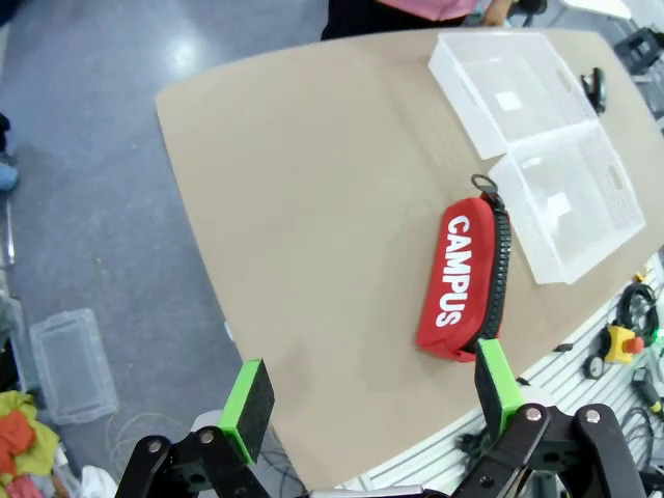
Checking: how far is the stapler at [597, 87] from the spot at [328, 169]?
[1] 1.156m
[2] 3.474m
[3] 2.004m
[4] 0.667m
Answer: [4] 0.667m
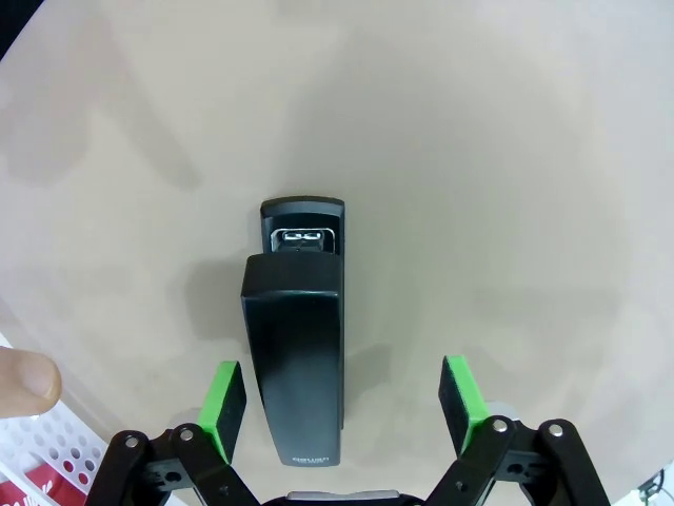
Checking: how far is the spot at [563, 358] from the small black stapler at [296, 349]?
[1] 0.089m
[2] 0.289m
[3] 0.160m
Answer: [3] 0.160m
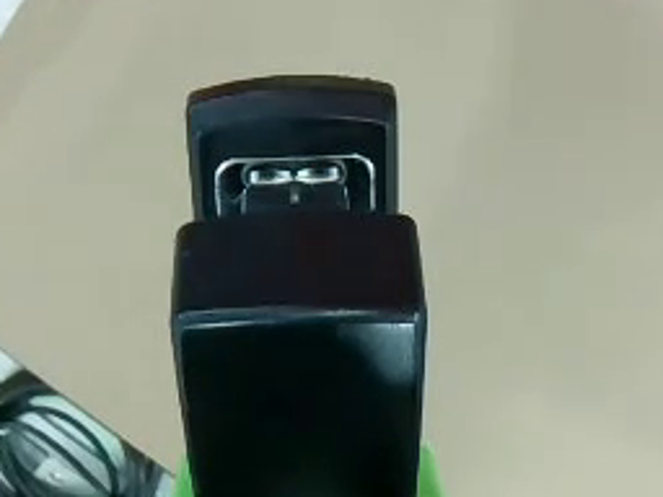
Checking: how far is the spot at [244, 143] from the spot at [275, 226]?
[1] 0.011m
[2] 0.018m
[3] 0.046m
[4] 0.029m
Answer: [4] 0.029m
